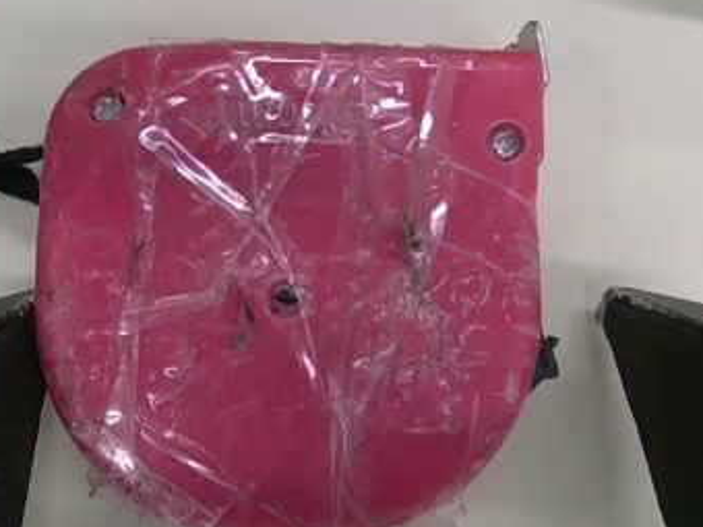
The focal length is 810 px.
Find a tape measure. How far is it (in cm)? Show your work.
Location: (292, 277)
Edge pixels: (35, 305), (538, 294)
Size in the image = √((538 − 35)² + (305 − 294)²) = 503 px
Real size ≈ 5.4 cm
Distance = focal length × real size / size in the image = 810 × 5.4 / 503 = 8.7 cm
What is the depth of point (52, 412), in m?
0.100
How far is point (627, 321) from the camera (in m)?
0.096
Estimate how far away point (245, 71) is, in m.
0.089
